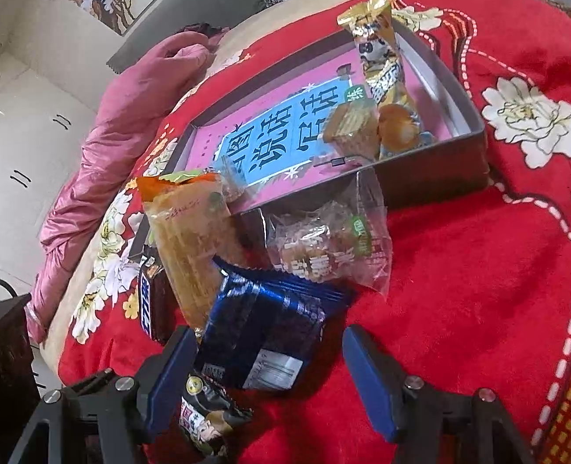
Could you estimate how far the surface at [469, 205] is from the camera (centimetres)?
approximately 11.3 cm
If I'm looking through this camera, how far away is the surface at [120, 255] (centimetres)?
approximately 38.1 cm
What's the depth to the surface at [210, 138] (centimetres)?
approximately 33.8 cm
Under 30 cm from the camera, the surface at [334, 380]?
yes
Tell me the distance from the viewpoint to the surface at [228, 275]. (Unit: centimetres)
approximately 11.2 cm
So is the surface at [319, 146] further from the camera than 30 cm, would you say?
no
